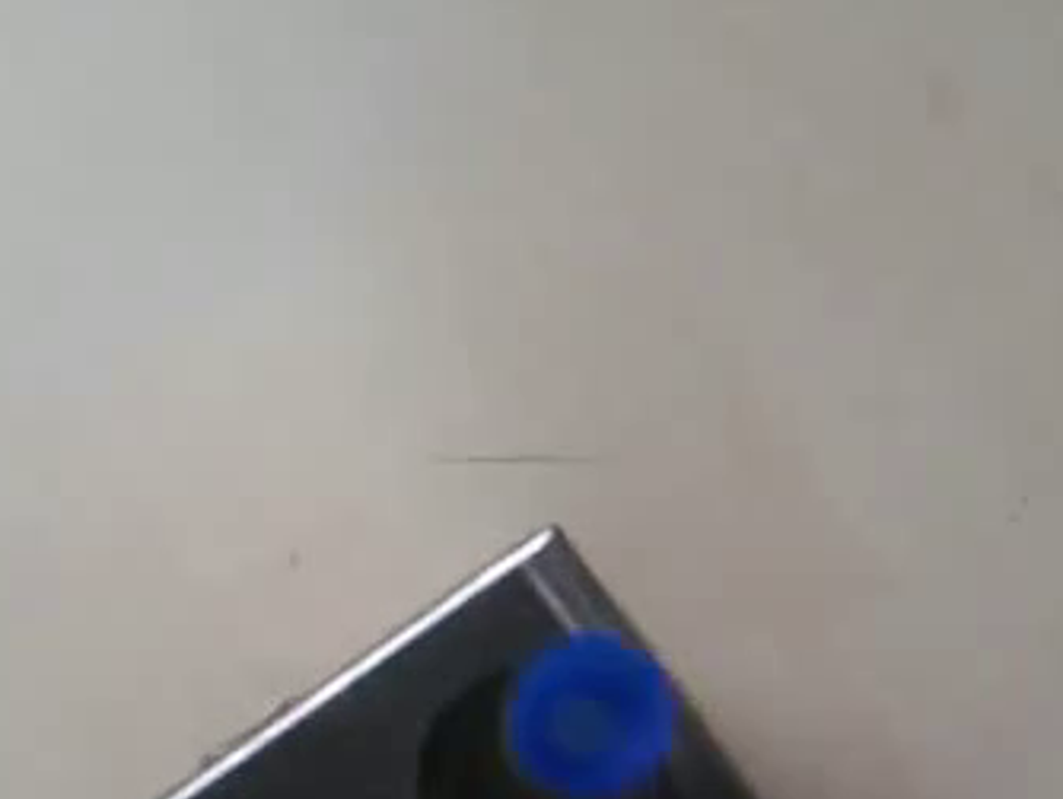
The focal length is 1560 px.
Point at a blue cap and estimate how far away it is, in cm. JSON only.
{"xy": [590, 727], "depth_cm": 13.4}
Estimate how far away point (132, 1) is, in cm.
24.9
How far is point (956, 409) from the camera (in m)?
0.241
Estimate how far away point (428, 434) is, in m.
0.239
